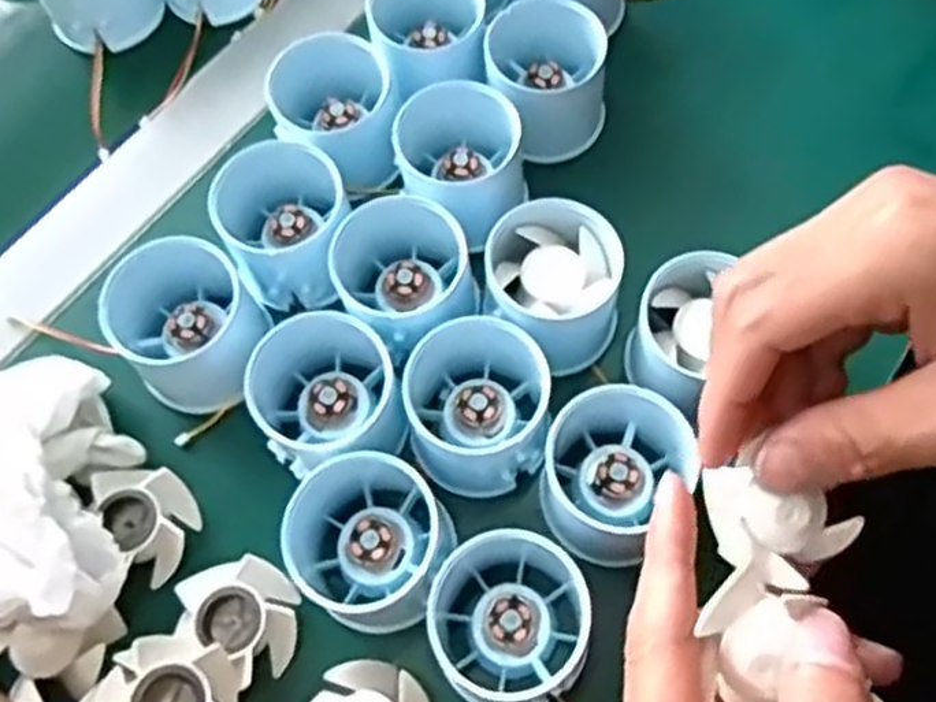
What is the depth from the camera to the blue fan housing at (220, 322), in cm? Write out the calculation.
Edges: (123, 256), (241, 398)
Actual size across the view ~ 7.3 cm
Size in the image = sqrt((241 - 123)**2 + (398 - 256)**2) = 185 px
Focal length ~ 960 px
Depth = focal length * actual size / size in the image = 960 * 7.3 / 185 = 37.9 cm
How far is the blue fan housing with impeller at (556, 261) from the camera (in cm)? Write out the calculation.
Edges: (556, 197), (556, 378)
Actual size across the view ~ 7.2 cm
Size in the image = 378 - 197 = 181 px
Depth = focal length * actual size / size in the image = 960 * 7.2 / 181 = 38.2 cm
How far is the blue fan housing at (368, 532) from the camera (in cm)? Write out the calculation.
Edges: (368, 450), (368, 635)
Actual size across the view ~ 6.7 cm
Size in the image = 635 - 450 = 185 px
Depth = focal length * actual size / size in the image = 960 * 6.7 / 185 = 34.8 cm
